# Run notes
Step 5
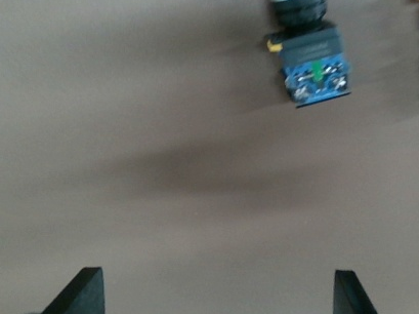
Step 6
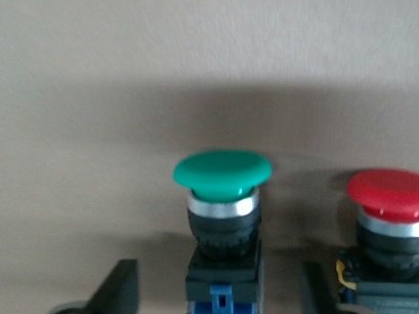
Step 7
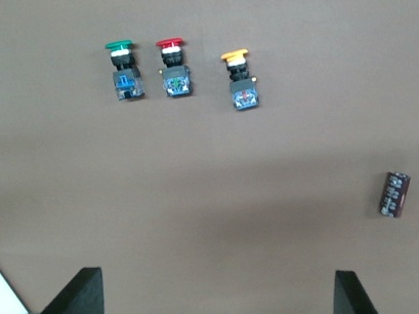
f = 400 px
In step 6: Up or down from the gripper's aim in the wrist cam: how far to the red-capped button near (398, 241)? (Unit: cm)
up 2.0 cm
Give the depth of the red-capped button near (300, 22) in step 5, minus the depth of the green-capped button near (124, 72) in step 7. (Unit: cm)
-33.4 cm
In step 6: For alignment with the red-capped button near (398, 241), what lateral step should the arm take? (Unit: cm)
right 6.9 cm
